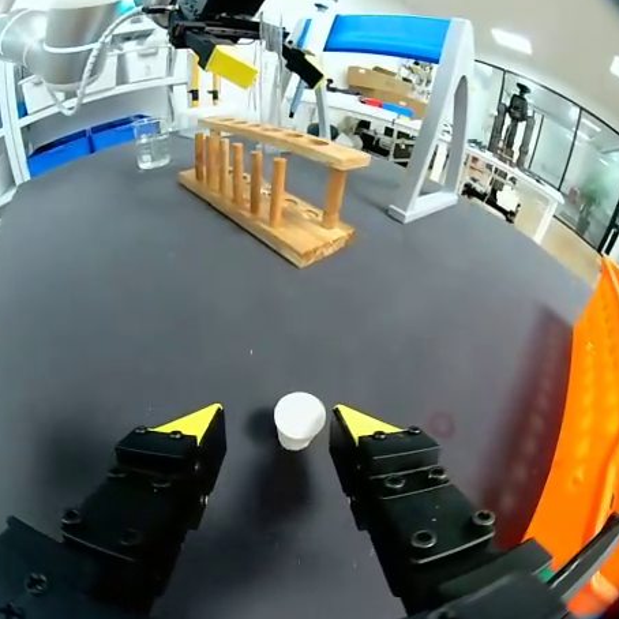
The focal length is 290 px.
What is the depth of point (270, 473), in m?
0.117
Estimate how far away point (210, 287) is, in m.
0.205
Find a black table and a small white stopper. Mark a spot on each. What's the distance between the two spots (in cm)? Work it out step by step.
Black table: pixel (109, 299), depth ≈ 19.2 cm
Small white stopper: pixel (300, 420), depth ≈ 11.1 cm
Offset in the image plane ≈ 14.7 cm
Depth offset = 19.2 - 11.1 = 8.1 cm
Distance = sqrt(offset in the image plane^2 + depth offset^2) = sqrt(14.7^2 + 8.1^2) = 16.8 cm
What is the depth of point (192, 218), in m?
0.277
